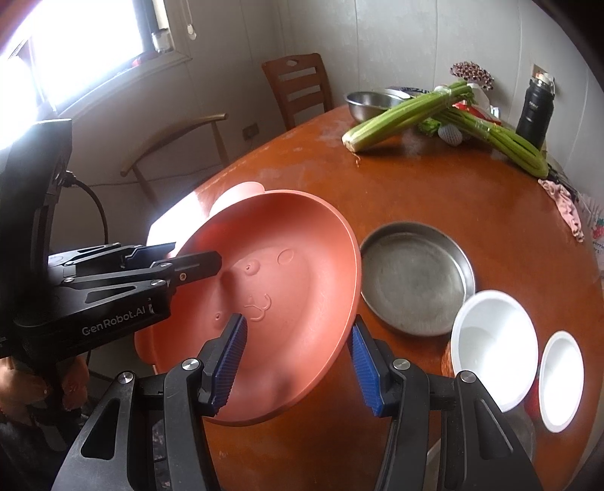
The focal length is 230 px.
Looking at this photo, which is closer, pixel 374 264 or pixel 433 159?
pixel 374 264

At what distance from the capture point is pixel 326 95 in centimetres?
107.8

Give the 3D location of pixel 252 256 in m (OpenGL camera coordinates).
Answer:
(-0.032, 0.001, -0.164)

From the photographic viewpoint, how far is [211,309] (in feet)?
0.505

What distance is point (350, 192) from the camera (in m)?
0.330

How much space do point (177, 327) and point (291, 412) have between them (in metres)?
0.121

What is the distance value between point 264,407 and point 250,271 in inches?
3.57

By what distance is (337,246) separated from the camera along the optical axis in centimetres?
13.7

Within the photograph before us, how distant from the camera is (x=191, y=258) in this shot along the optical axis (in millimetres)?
141

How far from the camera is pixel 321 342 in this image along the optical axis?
118mm

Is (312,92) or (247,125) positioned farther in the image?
(247,125)

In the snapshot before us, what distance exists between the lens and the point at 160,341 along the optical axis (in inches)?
5.09

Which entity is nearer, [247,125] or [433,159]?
[433,159]

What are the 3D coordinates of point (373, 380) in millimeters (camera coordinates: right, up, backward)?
(27, -43, -71)

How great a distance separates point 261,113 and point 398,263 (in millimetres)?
1277

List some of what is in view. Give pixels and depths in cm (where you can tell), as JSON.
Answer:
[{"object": "steel plate", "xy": [415, 276], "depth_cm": 23.4}, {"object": "orange bear-shaped bowl", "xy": [287, 272], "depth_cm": 15.2}, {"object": "smaller white bowl", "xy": [561, 382]}]

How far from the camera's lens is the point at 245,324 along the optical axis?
0.114 meters
